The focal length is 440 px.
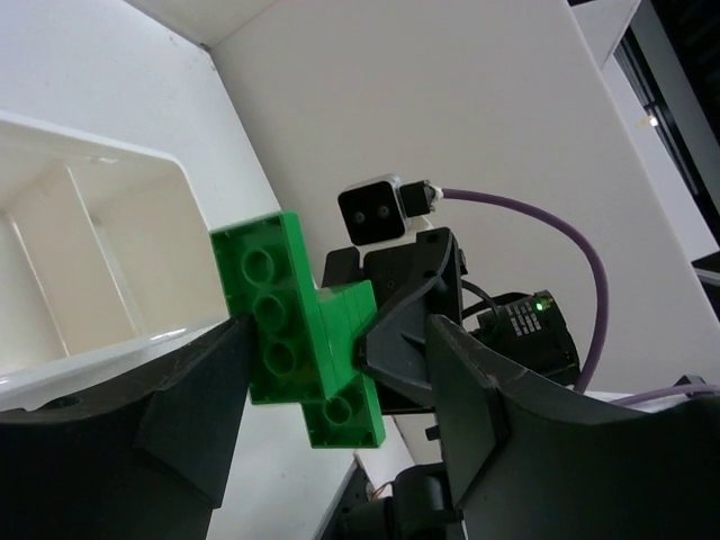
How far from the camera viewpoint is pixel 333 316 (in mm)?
159

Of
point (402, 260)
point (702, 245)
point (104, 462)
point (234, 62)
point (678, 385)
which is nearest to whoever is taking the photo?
point (104, 462)

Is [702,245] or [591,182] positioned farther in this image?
[702,245]

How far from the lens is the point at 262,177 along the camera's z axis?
2.415 feet

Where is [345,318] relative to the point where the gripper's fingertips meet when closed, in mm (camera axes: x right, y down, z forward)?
(0, 0, 19)

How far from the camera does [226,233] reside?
14.6 centimetres

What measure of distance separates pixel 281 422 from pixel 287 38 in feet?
2.079

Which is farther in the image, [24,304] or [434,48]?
[434,48]

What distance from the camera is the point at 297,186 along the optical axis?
0.784 m

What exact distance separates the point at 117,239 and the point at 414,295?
0.946 ft

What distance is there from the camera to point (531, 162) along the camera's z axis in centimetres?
69.2

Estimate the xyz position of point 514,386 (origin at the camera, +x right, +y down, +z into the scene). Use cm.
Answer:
(2.9, 2.1, 8.4)

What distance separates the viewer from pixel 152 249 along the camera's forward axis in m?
0.368

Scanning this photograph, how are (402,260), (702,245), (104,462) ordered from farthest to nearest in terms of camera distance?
1. (702,245)
2. (402,260)
3. (104,462)

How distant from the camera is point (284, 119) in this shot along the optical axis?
0.776m

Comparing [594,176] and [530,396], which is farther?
[594,176]

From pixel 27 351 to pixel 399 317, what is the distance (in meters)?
0.245

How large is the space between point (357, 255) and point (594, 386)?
0.609 m

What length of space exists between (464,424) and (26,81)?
1.509ft

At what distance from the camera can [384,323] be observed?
0.615ft

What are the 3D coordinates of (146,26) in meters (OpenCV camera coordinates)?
(-0.297, -0.344, 0.598)

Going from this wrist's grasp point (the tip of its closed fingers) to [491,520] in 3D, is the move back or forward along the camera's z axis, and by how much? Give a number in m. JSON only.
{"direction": "back", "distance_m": 0.068}

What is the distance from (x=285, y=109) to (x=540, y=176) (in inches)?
17.58

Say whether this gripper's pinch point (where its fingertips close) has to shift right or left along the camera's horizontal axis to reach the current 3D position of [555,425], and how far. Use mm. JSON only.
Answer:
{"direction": "right", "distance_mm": 30}

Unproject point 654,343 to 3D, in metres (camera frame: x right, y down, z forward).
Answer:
(0.459, 0.106, 0.685)

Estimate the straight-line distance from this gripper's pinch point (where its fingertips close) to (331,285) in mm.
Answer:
116

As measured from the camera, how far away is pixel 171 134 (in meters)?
0.542
